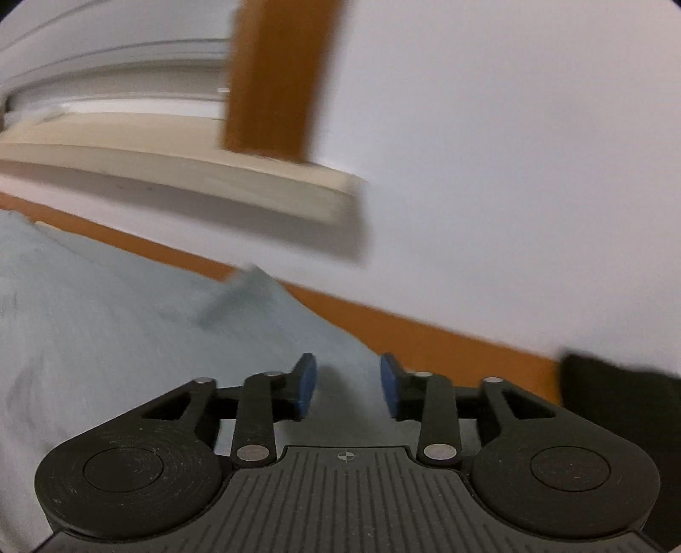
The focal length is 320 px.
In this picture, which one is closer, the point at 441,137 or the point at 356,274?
the point at 441,137

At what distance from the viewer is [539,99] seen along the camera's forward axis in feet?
0.501

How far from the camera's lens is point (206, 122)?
25.4 centimetres

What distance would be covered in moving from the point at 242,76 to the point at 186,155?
6.8 centimetres

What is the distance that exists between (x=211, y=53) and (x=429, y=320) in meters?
0.325

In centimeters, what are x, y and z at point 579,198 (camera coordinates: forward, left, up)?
(18.5, -17.7, 7.1)

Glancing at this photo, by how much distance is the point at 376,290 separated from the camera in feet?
0.875

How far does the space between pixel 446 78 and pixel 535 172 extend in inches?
3.53

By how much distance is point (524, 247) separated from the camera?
21.9 centimetres

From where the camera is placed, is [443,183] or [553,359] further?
[553,359]

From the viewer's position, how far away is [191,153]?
19.1 centimetres

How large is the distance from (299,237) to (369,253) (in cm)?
5.7

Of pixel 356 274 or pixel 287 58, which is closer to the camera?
pixel 287 58

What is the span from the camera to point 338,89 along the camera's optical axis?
0.176 m

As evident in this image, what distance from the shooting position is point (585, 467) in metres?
0.043

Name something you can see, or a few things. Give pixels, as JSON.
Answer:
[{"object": "dark cloth", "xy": [617, 395]}]

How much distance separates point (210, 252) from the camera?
10.68 inches

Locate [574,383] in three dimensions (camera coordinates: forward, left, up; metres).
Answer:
(0.230, -0.213, -0.086)
